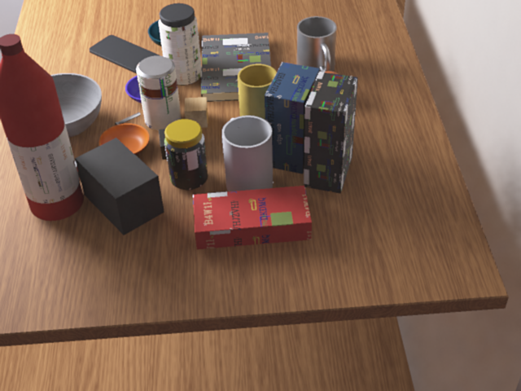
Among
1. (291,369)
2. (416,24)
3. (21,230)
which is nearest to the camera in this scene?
(21,230)

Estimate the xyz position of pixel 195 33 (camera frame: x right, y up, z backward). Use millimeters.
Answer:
(-119, 298, -1442)

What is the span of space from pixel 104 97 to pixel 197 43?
204 mm

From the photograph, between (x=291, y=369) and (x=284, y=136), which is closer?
(x=284, y=136)

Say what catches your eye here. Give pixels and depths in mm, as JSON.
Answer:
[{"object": "book", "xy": [229, 62], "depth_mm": 1521}, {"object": "mug", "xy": [317, 46], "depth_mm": 1460}]

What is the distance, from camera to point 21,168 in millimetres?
1183

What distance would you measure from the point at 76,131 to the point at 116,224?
0.225 meters

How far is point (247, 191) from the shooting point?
1.234m

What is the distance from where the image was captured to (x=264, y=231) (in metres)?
1.186

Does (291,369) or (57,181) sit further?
(291,369)

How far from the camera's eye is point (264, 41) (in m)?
1.568

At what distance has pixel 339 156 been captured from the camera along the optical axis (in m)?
1.225

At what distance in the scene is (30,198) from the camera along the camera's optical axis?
48.42 inches

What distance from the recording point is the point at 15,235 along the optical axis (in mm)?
1234

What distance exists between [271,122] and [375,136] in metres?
0.222

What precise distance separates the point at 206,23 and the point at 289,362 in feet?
3.169

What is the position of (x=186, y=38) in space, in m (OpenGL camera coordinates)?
(-0.135, 0.286, -1.429)

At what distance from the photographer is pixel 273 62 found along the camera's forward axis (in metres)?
1.552
